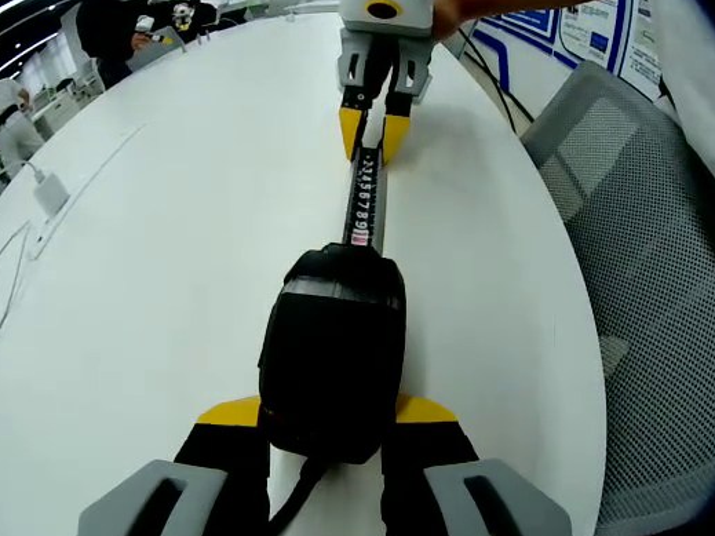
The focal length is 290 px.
<question>Report the point-to-point distance between point x=466, y=113 and point x=298, y=134. Report lengths in cm. No need to be exact. Return JSON.</question>
<answer>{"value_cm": 23}</answer>
<question>Report the point-to-point distance between point x=542, y=139 and point x=471, y=458. Report lengths in cm. No need to be exact. Return JSON.</question>
<answer>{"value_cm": 37}</answer>
<question>Report the point-to-point distance between point x=411, y=153 and point x=555, y=196. Report lengths in cm. No need to be exact. Return JSON.</question>
<answer>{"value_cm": 20}</answer>
<question>Estimate the distance from the camera to point x=411, y=153. Report lengths in cm. No need to be exact. Return JSON.</question>
<answer>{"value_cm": 27}</answer>
<question>I need the depth offset of point x=298, y=134 relative to point x=142, y=262, please. Report lengths in cm. No need to be exact. Return JSON.</question>
<answer>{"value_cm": 10}</answer>
